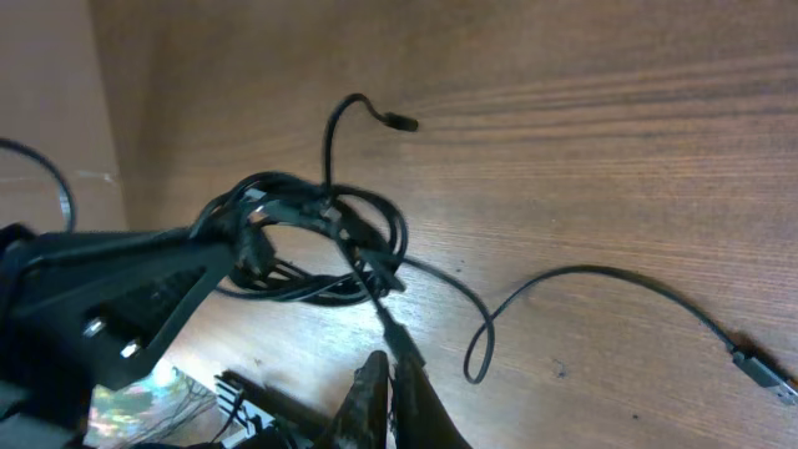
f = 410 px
The small plug @ <757, 367>, relative to the gripper: left side or right side?

It's right for the small plug @ <757, 367>.

How deep is the small plug @ <757, 367> relative to the fingertips, in the gripper's pointing direction? Give it in cm.

That'd be 9.0 cm.

